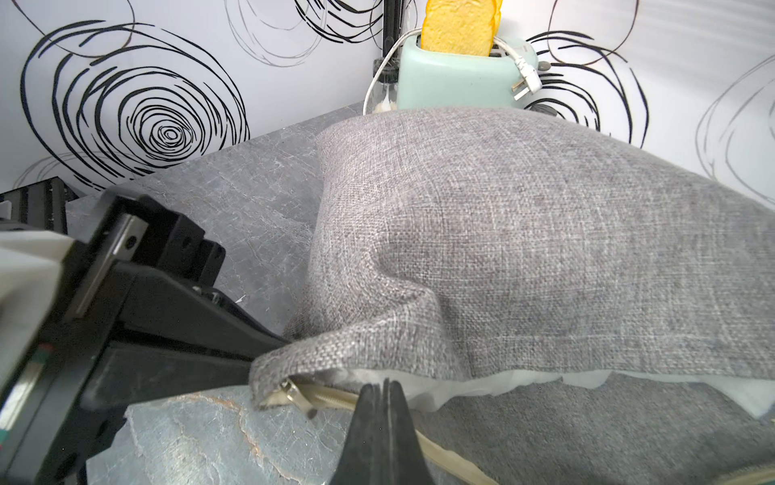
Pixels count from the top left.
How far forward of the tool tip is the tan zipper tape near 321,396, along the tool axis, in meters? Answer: about 0.01 meters
